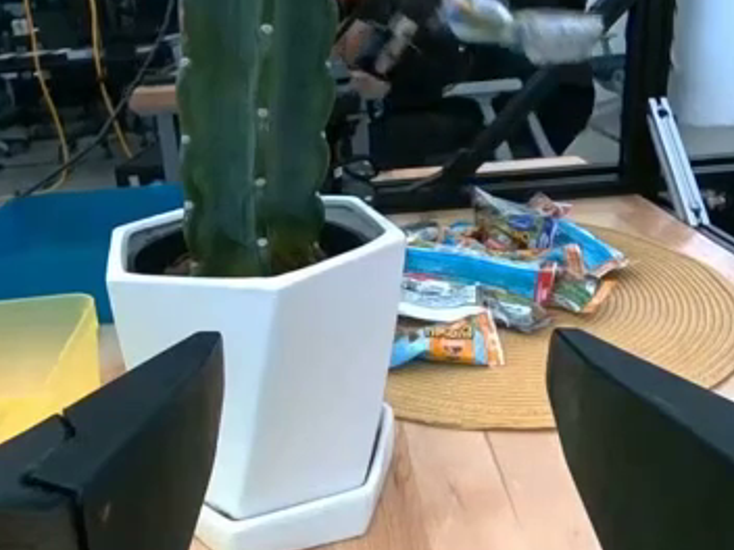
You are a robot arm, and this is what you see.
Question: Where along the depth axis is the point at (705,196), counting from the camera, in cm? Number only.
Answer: 79.9

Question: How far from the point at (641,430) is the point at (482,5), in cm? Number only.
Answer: 43.2

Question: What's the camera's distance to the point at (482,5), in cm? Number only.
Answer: 46.0

